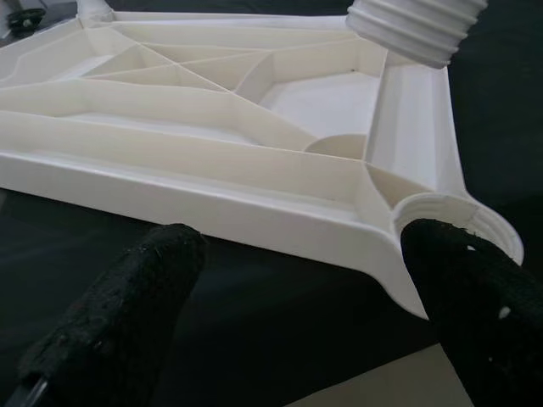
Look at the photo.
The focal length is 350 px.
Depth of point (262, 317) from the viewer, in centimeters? 15.8
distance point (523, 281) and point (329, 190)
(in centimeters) 12.6
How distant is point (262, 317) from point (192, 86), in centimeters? 19.0
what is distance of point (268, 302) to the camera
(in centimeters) 15.8
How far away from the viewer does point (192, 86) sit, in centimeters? 26.8
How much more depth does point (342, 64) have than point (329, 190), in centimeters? 11.3
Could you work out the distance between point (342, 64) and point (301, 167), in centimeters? 16.0
